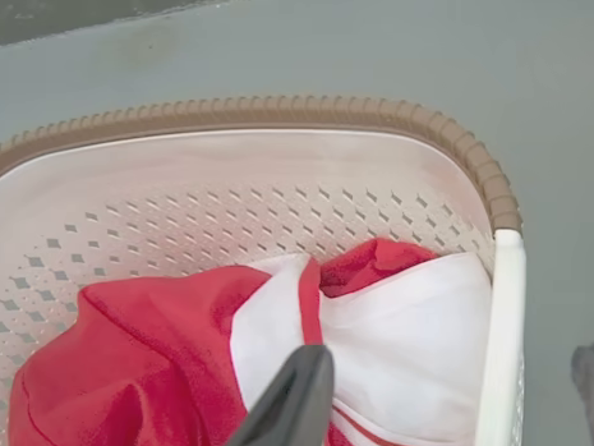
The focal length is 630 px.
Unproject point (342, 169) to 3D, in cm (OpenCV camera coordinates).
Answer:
(2.1, -2.4, 28.7)

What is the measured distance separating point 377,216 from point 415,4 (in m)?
0.23

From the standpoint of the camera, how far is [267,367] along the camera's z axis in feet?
0.87

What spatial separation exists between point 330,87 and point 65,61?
0.944 feet

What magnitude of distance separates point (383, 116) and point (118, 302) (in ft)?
0.55

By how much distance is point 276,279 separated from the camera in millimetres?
296

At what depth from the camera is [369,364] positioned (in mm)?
269

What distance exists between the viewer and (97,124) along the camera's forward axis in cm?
30.5

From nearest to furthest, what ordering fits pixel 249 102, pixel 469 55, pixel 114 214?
pixel 249 102
pixel 114 214
pixel 469 55

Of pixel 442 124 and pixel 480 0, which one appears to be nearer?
pixel 442 124

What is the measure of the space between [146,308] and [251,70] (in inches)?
9.70

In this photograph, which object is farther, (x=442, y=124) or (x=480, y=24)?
(x=480, y=24)

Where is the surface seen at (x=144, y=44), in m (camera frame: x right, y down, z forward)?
(-0.123, -0.148, 0.589)

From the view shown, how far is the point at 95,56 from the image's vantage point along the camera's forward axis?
24.22 inches

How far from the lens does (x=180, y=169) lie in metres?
0.32

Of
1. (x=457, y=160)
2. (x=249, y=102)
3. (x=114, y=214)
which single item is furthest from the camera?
(x=114, y=214)

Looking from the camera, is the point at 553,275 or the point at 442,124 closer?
the point at 442,124

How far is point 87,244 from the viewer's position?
0.35 m

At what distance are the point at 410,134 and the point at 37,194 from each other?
18.9 cm

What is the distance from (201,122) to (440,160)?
105mm

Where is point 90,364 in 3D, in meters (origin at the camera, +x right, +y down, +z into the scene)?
(-0.094, 0.067, 0.310)

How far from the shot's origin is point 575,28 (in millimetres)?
385

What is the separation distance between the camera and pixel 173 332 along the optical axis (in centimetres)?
30.3
